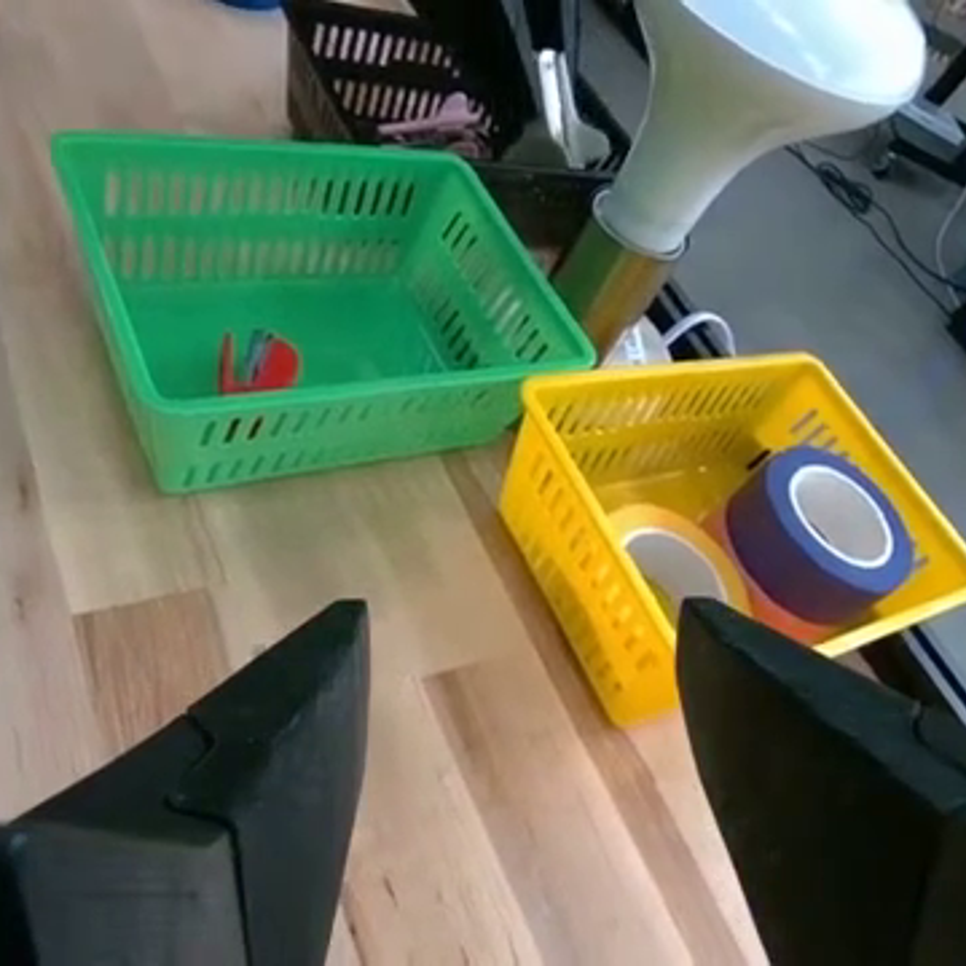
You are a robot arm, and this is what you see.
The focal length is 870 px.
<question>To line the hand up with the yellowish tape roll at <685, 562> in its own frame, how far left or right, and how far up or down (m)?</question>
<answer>To line the gripper up with the yellowish tape roll at <685, 562> in its own frame, it should move 0.067 meters to the right and 0.074 meters down.</answer>
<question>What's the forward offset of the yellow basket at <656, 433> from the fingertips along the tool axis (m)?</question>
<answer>About 0.222 meters.</answer>
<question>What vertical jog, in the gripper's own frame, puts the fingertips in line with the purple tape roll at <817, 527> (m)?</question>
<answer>In the tool frame, the vertical correction needed to align with the purple tape roll at <817, 527> is 0.063 meters down.</answer>
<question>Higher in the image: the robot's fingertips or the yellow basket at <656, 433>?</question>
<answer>The yellow basket at <656, 433> is higher in the image.</answer>
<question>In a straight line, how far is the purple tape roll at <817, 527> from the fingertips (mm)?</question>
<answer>It measures 221 millimeters.</answer>
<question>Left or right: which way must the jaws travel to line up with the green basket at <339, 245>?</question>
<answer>left</answer>
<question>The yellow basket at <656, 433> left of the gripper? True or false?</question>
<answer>false</answer>
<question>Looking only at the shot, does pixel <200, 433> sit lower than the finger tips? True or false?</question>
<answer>False.</answer>
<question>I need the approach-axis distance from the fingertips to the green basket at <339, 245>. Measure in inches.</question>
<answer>9.9 inches or so.</answer>
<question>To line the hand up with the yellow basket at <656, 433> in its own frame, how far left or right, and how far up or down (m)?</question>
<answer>To center the yellow basket at <656, 433> on the tool axis, the gripper moves 0.065 meters to the right and 0.042 meters down.</answer>
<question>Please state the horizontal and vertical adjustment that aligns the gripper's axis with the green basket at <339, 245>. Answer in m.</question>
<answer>The sideways and vertical offset from the gripper's axis to the green basket at <339, 245> is 0.057 meters to the left and 0.024 meters up.</answer>
